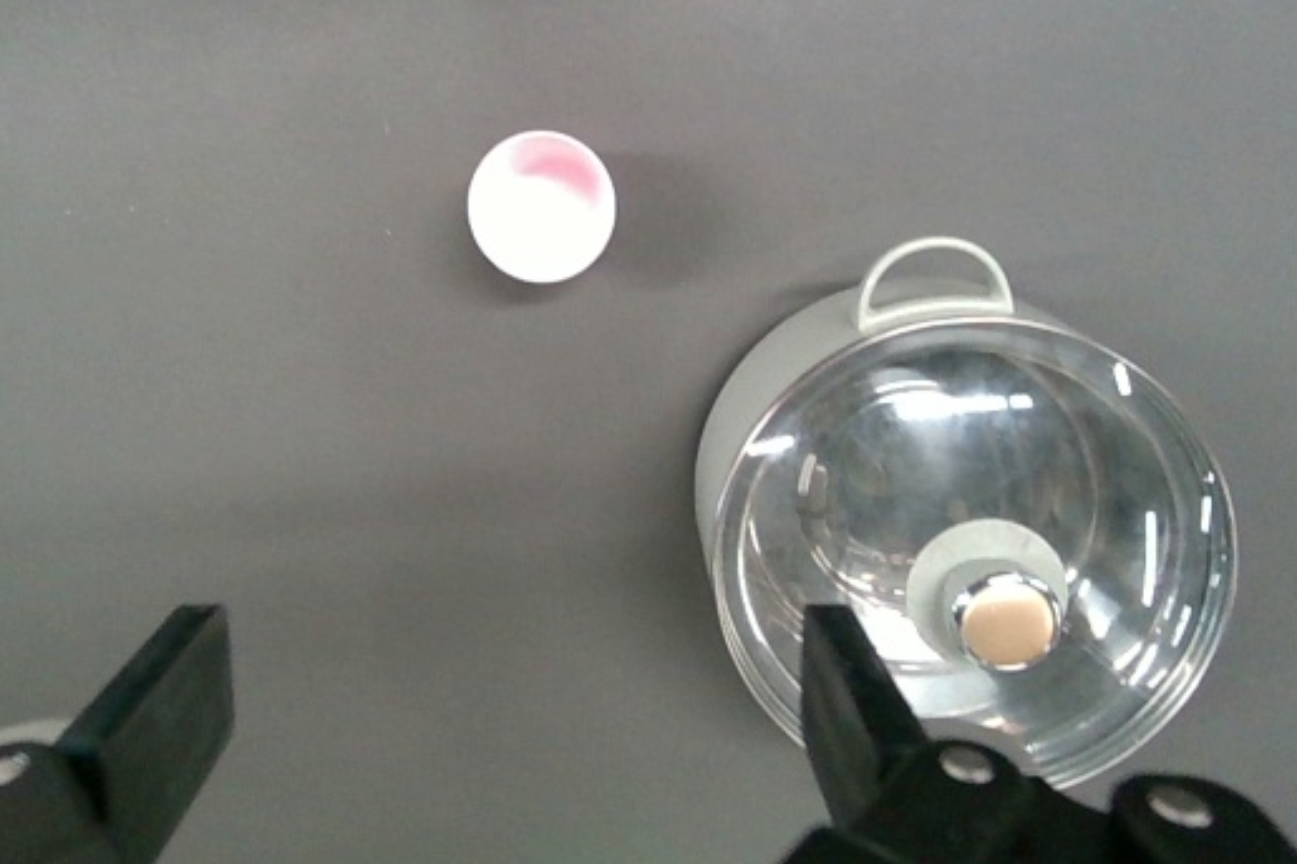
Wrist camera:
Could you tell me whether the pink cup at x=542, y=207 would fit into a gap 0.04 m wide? no
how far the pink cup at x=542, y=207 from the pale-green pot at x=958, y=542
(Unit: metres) The distance is about 0.265 m.
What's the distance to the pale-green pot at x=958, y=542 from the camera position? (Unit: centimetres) The pale-green pot at x=958, y=542 sits about 42.7 cm away.
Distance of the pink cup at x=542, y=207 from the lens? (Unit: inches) That's 21.1 in.
